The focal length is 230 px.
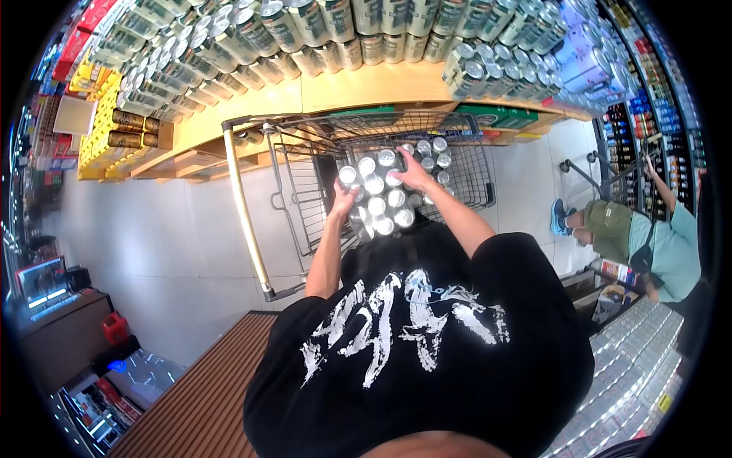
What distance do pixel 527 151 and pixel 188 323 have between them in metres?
3.309

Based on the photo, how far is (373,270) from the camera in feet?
1.721

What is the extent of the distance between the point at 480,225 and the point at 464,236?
1.57 inches

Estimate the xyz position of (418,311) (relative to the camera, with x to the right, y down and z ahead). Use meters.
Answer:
(0.094, 0.132, 0.343)

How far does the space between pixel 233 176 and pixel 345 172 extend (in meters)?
0.337

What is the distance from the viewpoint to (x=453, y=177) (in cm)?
94.1

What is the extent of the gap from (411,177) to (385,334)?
0.424m

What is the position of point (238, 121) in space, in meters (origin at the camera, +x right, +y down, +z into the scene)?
(-0.325, -0.287, 0.530)

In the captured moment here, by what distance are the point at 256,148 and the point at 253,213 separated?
0.467 meters

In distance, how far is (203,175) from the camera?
1197mm

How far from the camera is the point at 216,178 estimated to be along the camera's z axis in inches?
52.52

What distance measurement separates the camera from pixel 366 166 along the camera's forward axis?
70.2 cm

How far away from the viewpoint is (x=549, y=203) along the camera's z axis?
4.151 feet

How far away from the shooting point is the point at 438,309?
1.059 feet

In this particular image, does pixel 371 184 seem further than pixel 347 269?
Yes

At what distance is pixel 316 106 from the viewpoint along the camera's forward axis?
649 mm

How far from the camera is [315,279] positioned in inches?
18.54

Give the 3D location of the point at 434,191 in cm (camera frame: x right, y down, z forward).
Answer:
(17.7, -8.3, 52.2)

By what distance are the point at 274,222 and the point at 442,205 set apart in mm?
1193
